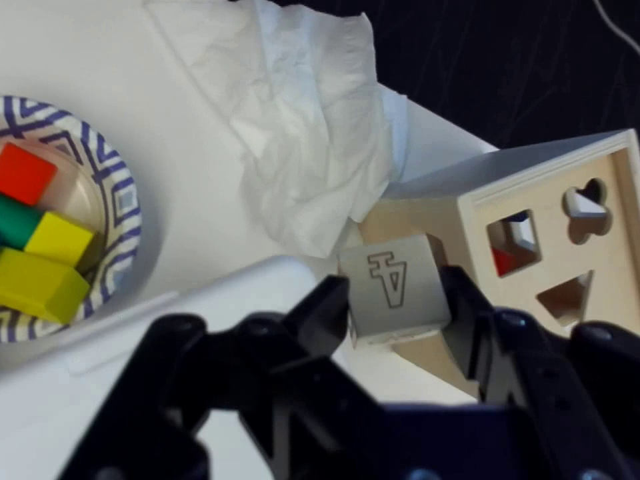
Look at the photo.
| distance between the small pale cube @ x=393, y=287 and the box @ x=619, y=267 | 25.0cm. |
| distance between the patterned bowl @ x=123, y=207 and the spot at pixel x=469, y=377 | 25.5cm. |
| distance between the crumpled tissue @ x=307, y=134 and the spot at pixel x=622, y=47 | 170.8cm. |
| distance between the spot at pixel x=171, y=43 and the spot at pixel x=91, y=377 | 24.4cm. |
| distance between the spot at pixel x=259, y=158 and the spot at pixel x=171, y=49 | 10.3cm. |
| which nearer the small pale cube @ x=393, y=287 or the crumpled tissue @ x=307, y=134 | The small pale cube. |
